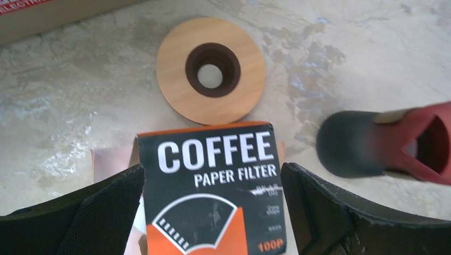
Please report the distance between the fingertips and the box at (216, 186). 2.7 inches
